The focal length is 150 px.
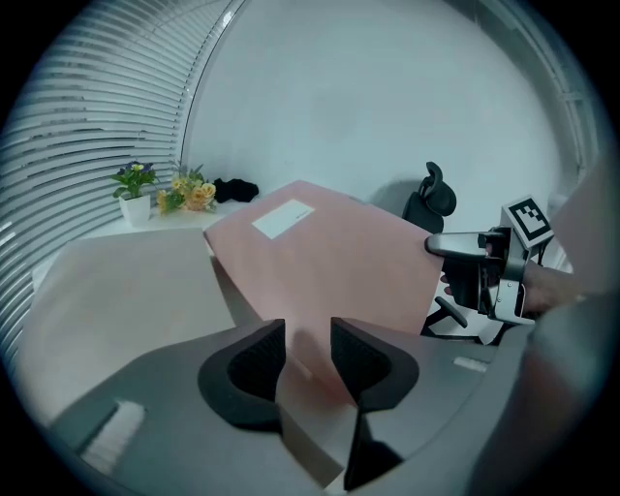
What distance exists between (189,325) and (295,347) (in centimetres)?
9.0

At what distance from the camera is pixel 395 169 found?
578 millimetres

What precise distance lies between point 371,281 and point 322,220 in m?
0.089

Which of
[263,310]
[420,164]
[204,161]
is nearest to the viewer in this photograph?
[263,310]

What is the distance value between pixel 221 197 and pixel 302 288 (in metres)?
0.561

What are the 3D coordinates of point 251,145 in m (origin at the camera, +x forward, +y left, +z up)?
(0.577, 0.273, 0.470)

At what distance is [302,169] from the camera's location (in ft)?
2.038

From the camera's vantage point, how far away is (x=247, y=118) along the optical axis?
515 millimetres

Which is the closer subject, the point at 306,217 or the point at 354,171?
the point at 306,217

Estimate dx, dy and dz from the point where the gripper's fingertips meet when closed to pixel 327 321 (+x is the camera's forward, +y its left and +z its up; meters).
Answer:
(0.004, -0.007, -0.009)

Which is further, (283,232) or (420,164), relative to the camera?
(420,164)

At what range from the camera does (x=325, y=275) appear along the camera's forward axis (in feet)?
0.438

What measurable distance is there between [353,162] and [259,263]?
64.6cm

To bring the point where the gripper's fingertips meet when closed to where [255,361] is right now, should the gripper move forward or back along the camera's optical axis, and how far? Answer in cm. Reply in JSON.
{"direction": "back", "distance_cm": 4.9}

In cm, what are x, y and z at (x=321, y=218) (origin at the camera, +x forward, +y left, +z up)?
(17.5, -1.4, 3.4)

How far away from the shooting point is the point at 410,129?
48.5cm

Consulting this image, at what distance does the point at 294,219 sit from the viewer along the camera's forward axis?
0.169m

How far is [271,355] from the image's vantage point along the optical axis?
75 millimetres

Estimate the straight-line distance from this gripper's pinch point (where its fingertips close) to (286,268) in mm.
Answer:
52

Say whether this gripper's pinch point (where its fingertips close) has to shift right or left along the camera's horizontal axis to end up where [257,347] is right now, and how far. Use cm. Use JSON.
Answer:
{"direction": "left", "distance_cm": 3.5}

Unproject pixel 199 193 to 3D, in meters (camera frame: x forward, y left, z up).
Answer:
(0.337, 0.309, 0.148)

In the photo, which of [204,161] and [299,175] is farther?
[299,175]

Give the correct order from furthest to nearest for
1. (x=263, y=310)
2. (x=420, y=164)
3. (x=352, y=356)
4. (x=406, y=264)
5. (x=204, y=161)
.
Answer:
(x=420, y=164)
(x=204, y=161)
(x=406, y=264)
(x=263, y=310)
(x=352, y=356)

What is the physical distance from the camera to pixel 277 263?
141 millimetres

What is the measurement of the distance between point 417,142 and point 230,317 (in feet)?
2.903

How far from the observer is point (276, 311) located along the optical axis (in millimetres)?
119

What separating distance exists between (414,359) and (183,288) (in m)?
0.179
